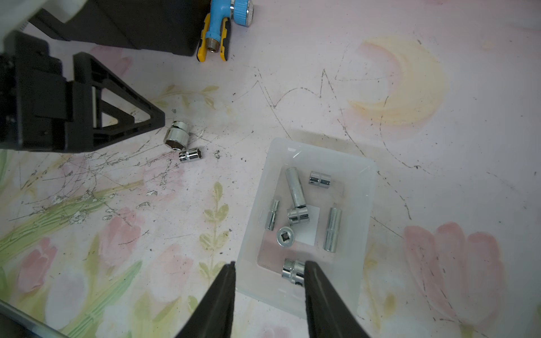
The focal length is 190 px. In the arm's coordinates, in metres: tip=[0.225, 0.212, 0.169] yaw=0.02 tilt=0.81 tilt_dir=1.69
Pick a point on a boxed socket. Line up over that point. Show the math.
Boxed socket: pixel (292, 270)
Where the gripper would land: (281, 251)
Error right in the image ≈ 0.014 m
Error up in the image ≈ -0.019 m
Image right, in the arm's axes = (cos(yaw), sin(yaw)) = (cos(0.02), sin(0.02)) = (1.000, 0.020)
Image up, in the arm's axes = (-sin(yaw), cos(yaw)) = (-0.020, 1.000)
Move = error right × image right + error up × image up = 0.014 × (1.000, 0.020) + (-0.019) × (-0.020, 1.000) = (0.014, -0.019) m
New position = tip + move = (0.225, 0.212) + (0.014, -0.019) = (0.239, 0.193) m
Distance to move = √(0.014² + (-0.019)²) = 0.024 m
Lined up to begin with (within 0.02 m)? 0.024 ≥ 0.02, so no
